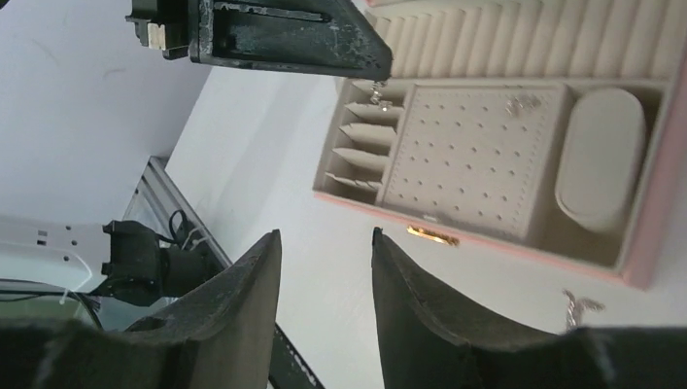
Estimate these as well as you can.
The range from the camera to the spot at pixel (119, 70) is 65.8 cm.
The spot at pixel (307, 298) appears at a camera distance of 44.4 cm.
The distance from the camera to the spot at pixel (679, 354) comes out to 3.3 cm.
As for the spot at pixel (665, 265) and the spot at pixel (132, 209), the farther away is the spot at pixel (132, 209).
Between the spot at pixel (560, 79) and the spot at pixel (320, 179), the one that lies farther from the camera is the spot at pixel (320, 179).
